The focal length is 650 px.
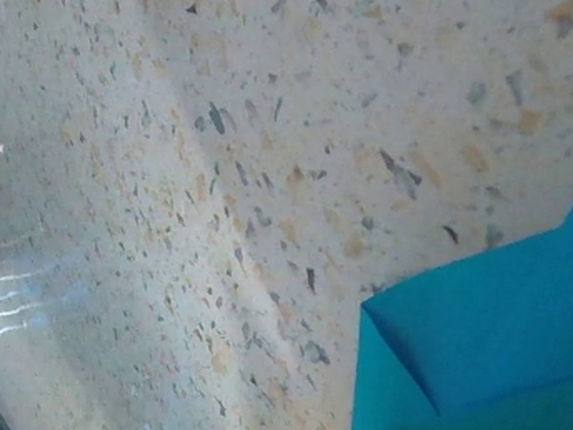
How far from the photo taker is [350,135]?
3.05 inches

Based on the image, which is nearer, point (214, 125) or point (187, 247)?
point (214, 125)

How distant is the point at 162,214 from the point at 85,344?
99 millimetres

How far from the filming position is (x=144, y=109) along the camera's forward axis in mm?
125

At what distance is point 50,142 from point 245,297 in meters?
0.095

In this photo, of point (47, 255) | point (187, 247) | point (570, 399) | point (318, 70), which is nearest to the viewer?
point (570, 399)

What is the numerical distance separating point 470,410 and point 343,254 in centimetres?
2.6

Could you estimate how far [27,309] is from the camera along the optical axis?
0.904 feet

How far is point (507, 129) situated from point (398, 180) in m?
0.016

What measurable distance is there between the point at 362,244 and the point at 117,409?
5.78 inches

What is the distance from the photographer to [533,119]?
0.056 meters

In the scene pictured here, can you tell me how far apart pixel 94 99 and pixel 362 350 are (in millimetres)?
91

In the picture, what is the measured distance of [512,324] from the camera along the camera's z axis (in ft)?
0.206

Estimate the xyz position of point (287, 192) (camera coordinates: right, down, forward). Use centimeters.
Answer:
(0.0, -0.3, 9.2)

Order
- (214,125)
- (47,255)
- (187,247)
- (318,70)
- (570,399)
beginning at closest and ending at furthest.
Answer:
(570,399) → (318,70) → (214,125) → (187,247) → (47,255)

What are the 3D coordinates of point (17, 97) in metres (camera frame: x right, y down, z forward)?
(-0.075, -0.032, 0.198)

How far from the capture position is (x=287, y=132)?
3.48 inches

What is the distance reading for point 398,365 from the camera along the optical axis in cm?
7.8

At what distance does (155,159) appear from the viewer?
127 mm

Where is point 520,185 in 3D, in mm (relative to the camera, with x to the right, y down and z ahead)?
(21, -3, 58)

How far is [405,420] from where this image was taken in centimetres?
7.9
